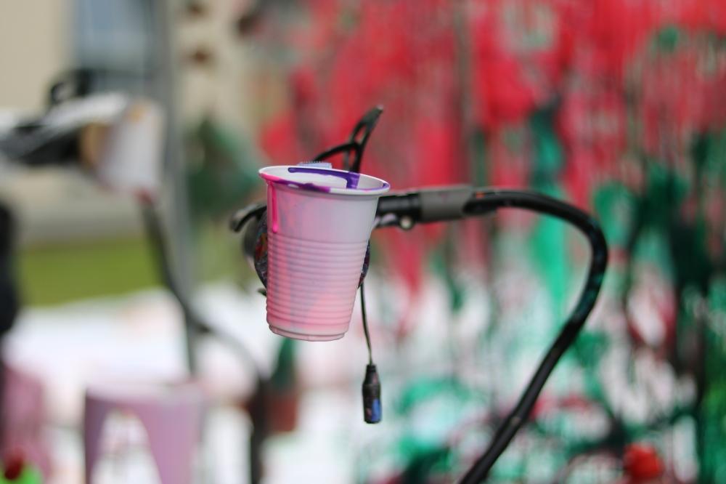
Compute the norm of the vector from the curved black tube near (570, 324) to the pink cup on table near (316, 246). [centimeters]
20.6 cm
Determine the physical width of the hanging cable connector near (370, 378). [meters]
0.008 m
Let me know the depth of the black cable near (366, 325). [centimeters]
71.1 cm
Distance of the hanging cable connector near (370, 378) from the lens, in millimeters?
718 mm
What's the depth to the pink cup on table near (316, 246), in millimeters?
642 mm
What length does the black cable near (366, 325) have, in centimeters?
4.6 cm
